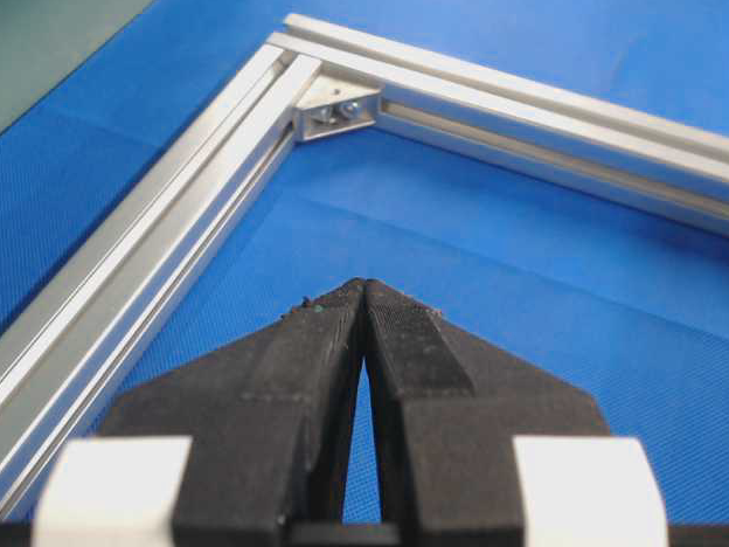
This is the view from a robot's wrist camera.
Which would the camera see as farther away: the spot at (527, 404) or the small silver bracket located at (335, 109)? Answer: small silver bracket located at (335, 109)
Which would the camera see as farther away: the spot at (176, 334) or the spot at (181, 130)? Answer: spot at (181, 130)
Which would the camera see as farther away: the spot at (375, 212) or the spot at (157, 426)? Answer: spot at (375, 212)
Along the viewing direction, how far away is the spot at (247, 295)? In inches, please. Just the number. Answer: 11.1
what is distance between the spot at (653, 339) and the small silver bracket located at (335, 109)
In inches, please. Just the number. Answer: 6.7
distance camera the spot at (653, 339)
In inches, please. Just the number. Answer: 11.0
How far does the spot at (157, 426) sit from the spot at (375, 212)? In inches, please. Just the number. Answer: 9.9
